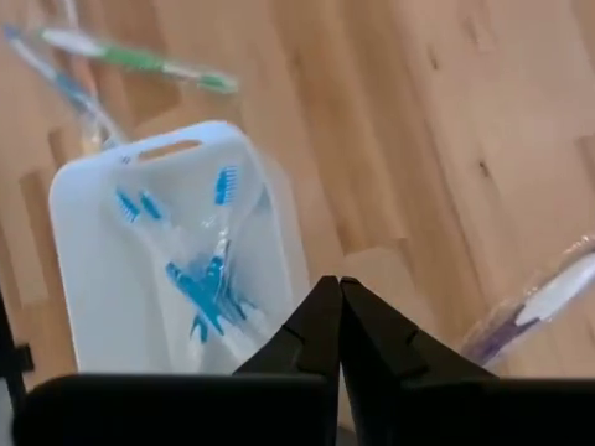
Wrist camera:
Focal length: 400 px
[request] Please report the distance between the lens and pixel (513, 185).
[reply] 246 mm
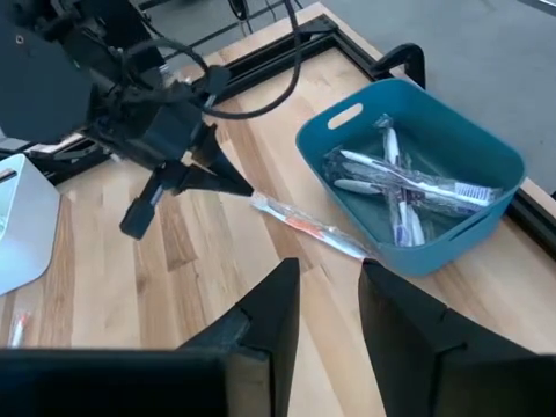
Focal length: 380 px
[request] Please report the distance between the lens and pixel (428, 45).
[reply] 1940 mm
